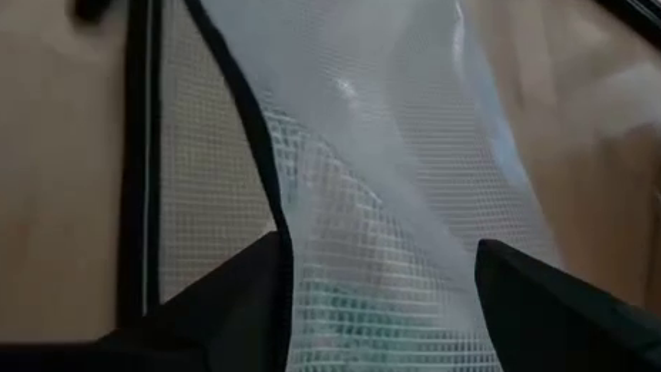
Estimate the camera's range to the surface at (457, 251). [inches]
Around 9.6 inches
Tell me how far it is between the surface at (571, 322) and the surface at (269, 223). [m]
Around 0.141 metres
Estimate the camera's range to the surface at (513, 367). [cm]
Around 8.7 centimetres
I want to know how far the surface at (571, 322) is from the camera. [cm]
Around 7.0 centimetres
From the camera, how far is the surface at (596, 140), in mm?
Around 385 millimetres
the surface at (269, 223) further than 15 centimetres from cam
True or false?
True
